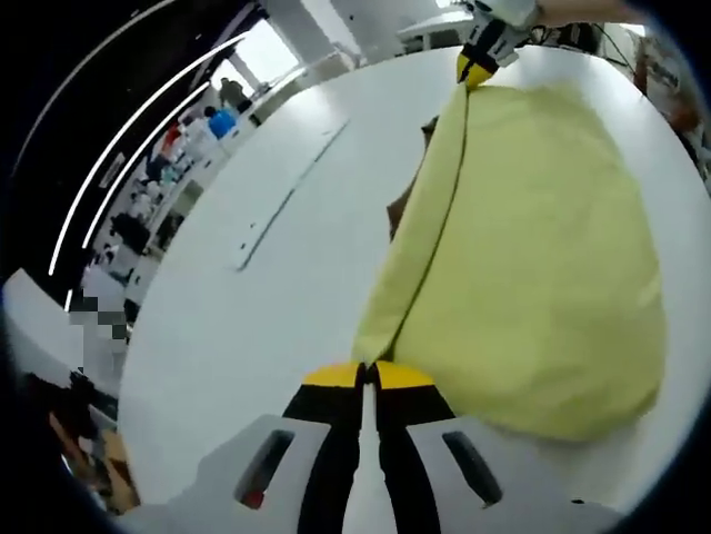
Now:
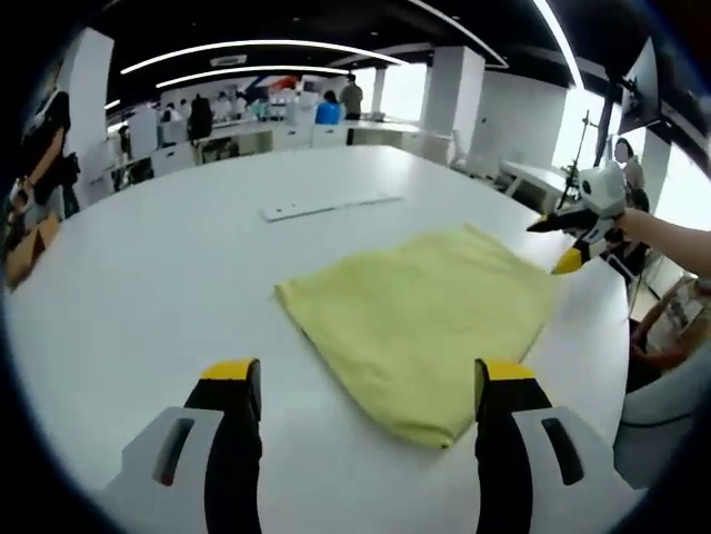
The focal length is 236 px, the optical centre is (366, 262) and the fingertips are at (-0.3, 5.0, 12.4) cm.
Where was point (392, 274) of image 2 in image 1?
[440, 217]
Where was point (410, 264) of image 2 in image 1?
[439, 180]
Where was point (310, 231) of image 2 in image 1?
[290, 238]
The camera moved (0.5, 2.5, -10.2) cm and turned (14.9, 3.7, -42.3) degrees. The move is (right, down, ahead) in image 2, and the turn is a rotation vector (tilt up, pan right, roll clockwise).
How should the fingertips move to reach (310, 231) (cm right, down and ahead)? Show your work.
In image 1: (290, 238)
Lens distortion: small
Without the rotation = (290, 238) rotated by (-14.9, -3.7, 42.3) degrees = (291, 244)
Shift in x = 291 - 310 = -19 px
Pixels from centre = 291 - 366 = -75 px
Depth = (focal length * move right - pixels from centre * move ahead) / shift = (236 * 0.5 - (-75) * (-10.2)) / (-19) = (118 - 765) / (-19) = -647 / (-19) = 34.1 cm
Right of the camera ~ -8.2 cm
Down from the camera ~ -4.6 cm
Offset = (right, down, depth) - fingertips = (-8.2, -4.6, 34.1) - (-0.3, 5.0, 12.4) = (-7.9, -9.6, 21.7) cm
If I closed now, would that point be between the fingertips? no
